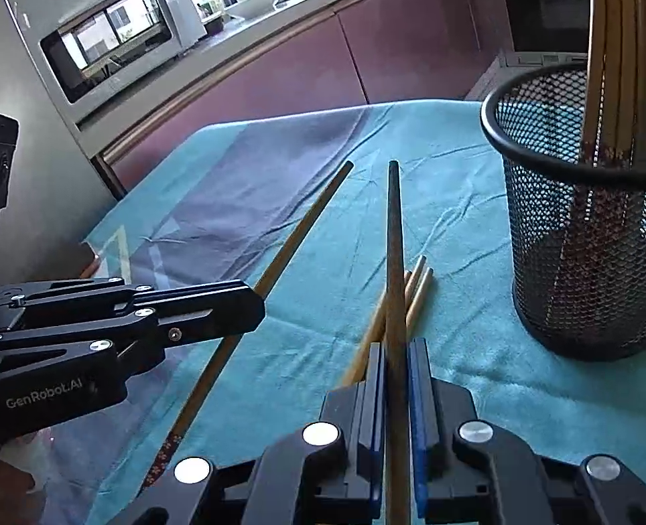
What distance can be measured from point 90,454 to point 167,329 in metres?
0.157

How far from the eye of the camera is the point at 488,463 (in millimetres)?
68

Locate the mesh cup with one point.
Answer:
[602, 219]

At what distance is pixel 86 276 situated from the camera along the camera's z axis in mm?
381

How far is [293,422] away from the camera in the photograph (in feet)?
0.605

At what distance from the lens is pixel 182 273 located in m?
0.311

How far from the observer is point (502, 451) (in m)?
0.069

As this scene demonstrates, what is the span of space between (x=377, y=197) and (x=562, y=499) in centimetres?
24.2

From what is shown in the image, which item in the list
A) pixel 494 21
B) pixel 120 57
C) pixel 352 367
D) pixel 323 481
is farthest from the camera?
pixel 494 21

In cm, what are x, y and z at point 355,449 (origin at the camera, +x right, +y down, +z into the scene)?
(0.6, 3.9, 7.9)

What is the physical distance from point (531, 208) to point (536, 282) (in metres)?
0.038

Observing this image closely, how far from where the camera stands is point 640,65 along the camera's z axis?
0.109 m

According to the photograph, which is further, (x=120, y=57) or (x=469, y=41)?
(x=469, y=41)

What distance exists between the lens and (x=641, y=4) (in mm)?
101

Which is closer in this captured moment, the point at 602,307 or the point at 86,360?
the point at 86,360

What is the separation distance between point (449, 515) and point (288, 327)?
0.554ft

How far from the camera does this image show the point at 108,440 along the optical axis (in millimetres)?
218

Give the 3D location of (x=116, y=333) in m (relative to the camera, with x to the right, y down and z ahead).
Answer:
(-0.068, 0.023, 0.121)
